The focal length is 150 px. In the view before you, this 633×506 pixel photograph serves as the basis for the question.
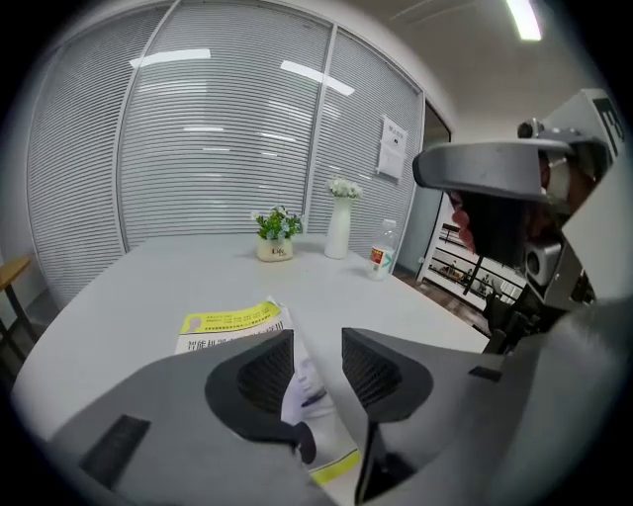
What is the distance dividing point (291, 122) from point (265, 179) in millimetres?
378

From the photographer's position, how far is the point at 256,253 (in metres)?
0.554

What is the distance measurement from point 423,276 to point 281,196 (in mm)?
2499

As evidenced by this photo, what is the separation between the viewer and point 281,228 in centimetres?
45.0

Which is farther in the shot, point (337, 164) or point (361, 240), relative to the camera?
point (361, 240)

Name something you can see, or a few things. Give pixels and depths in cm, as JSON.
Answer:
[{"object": "book", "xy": [228, 320], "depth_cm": 22.3}]

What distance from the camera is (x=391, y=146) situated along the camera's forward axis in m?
1.015

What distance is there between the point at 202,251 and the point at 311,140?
84.3 cm

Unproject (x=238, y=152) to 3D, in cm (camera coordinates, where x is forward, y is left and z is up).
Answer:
(64.4, 41.6, 53.6)

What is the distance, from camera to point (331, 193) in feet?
1.793

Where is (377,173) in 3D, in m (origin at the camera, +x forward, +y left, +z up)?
(1.080, -0.486, 0.656)

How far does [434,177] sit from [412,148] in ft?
5.598

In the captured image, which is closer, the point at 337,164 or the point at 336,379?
the point at 336,379

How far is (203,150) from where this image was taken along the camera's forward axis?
0.556m

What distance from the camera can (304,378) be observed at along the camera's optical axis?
0.155 metres

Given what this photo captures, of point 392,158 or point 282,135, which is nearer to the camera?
point 282,135

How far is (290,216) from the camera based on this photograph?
1.622 ft

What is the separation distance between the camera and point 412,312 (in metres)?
0.308
